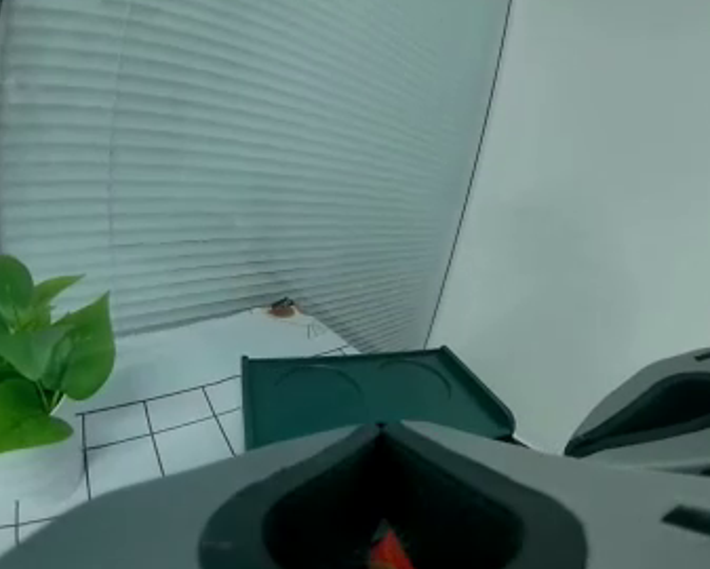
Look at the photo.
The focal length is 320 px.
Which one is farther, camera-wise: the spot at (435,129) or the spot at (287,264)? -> the spot at (435,129)
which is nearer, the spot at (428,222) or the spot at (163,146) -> the spot at (163,146)
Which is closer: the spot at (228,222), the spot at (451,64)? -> the spot at (228,222)
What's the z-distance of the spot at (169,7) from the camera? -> 30 centimetres
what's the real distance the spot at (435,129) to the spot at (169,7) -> 63 centimetres
